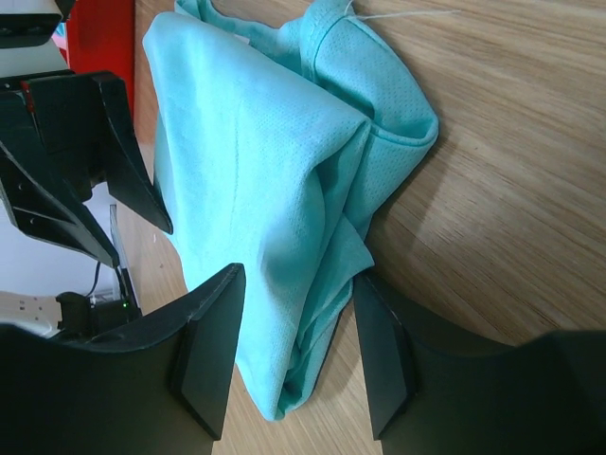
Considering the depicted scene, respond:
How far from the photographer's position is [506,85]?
0.317 feet

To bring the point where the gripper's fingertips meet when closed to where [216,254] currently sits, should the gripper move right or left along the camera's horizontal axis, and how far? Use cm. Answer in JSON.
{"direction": "left", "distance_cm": 4.6}

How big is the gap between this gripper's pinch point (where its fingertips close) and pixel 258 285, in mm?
22

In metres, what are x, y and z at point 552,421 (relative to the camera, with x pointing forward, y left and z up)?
(0.036, -0.025, -0.019)

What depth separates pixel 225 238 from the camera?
0.191 meters

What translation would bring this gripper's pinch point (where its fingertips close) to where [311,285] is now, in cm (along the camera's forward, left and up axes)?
(0.1, -0.6, -0.6)

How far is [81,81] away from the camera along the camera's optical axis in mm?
259

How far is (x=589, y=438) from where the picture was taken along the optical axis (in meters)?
0.032

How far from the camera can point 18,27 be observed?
22.1 centimetres

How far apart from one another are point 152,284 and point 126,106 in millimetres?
329

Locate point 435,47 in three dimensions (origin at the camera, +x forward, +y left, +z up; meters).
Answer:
(0.113, -0.040, 0.055)

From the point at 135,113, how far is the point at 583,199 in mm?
551

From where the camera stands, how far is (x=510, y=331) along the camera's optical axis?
0.103 metres

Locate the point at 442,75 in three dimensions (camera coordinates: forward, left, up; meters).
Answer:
(0.112, -0.042, 0.046)

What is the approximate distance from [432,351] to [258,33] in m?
0.181

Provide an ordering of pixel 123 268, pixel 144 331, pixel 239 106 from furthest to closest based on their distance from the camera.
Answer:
pixel 123 268 > pixel 239 106 > pixel 144 331

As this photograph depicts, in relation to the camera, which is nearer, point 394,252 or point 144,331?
point 144,331

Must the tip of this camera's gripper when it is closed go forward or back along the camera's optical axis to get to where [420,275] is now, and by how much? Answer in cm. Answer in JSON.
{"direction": "back", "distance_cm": 2.2}

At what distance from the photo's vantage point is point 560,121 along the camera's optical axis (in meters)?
0.087

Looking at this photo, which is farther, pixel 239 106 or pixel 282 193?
pixel 239 106

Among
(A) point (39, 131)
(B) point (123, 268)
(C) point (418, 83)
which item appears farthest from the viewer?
(B) point (123, 268)

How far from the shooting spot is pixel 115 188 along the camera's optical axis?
30.5cm

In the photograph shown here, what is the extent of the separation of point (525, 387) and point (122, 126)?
301 millimetres

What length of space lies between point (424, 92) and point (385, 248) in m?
0.056

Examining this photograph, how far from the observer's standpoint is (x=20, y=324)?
0.547m

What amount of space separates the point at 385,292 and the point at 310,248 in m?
0.037

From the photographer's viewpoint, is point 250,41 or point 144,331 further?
point 250,41
